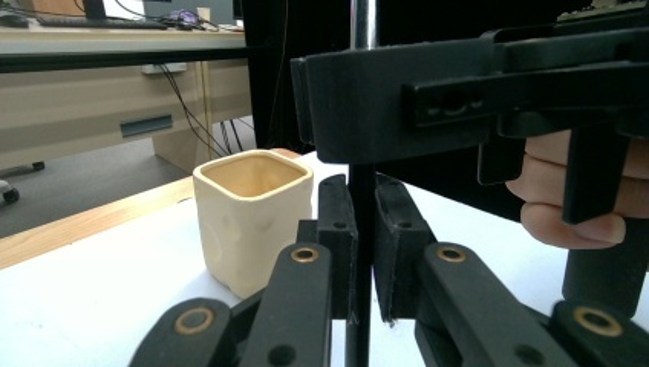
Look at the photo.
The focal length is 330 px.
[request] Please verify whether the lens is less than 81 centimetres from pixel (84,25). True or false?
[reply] false
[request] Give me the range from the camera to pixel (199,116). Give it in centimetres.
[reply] 155.0
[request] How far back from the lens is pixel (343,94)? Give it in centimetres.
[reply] 7.0
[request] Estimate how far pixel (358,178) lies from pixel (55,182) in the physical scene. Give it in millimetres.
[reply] 2070
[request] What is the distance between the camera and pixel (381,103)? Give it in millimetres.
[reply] 72
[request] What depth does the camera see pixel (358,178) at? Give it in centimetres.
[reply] 8.4
